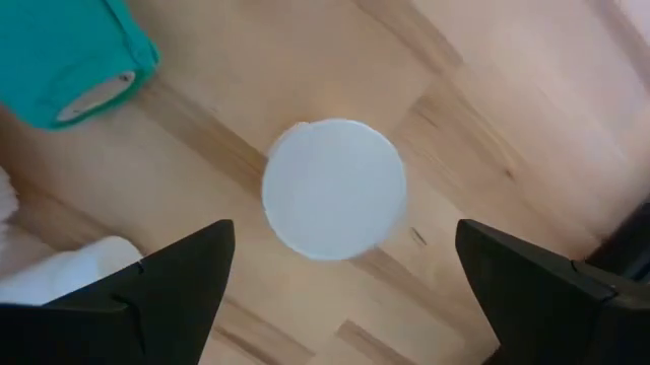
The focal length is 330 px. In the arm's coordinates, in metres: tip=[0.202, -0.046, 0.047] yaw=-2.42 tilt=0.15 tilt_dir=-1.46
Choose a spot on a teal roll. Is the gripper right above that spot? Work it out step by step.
Teal roll: at (77, 47)
Where the gripper would land: (332, 187)
Gap right in the image ≈ -0.090 m
Gap up in the image ≈ 0.062 m
Image right, in the arm's axes = (cos(yaw), sin(yaw)) = (cos(-2.42), sin(-2.42)) = (-0.751, -0.661)
Image up, in the arm's axes = (-sin(yaw), cos(yaw)) = (0.661, -0.751)
Move = gap right · image right + gap up · image up = -0.090 · (-0.751, -0.661) + 0.062 · (0.661, -0.751) = (0.109, 0.013) m
Goal = tip + move = (0.202, -0.046) + (0.109, 0.013) = (0.311, -0.033) m
Distance to move = √(0.109² + 0.013²) = 0.110 m
Lined up (within 0.02 m)? 0.110 ≥ 0.02, so no
